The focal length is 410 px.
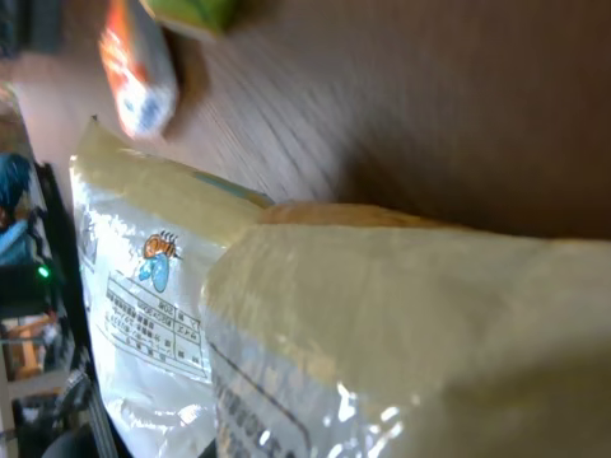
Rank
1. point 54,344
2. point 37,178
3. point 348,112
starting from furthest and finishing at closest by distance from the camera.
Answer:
point 37,178
point 54,344
point 348,112

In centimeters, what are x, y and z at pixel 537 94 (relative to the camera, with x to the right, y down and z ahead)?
(6.2, -3.6, 11.1)

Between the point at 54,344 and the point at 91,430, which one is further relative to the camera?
the point at 54,344

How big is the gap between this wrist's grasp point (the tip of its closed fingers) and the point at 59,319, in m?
0.444

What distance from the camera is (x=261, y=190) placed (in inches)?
8.02

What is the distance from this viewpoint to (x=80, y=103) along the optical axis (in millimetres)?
440

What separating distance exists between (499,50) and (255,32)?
0.407 feet

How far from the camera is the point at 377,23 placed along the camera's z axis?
148 millimetres

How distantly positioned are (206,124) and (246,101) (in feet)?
0.137

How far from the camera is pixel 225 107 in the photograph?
0.736 ft

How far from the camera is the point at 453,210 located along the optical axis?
130mm

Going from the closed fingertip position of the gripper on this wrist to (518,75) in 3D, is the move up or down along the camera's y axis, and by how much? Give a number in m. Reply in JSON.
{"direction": "up", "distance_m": 0.077}

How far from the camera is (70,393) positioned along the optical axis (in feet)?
1.398

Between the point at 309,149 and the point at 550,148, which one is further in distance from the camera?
the point at 309,149

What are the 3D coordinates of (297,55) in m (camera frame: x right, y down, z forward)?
(-0.004, -0.076, 0.179)

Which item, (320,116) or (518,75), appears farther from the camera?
(320,116)

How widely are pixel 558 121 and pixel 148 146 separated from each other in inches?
10.76

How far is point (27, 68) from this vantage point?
0.672 metres

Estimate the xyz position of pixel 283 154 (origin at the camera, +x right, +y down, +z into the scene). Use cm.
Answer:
(-1.0, -3.4, 19.0)

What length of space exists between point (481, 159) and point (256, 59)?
126mm

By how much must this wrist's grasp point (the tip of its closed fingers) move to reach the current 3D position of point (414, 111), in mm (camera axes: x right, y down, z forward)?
(39, -74, 44)

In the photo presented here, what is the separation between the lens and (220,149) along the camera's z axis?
9.07 inches

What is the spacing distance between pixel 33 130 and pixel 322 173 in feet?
2.215

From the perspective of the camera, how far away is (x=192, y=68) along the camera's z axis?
249mm

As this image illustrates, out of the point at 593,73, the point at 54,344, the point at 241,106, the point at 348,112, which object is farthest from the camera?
the point at 54,344

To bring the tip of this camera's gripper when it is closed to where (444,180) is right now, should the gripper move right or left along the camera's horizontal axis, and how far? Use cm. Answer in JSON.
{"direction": "right", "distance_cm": 4.7}

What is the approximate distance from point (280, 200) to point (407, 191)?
69 millimetres
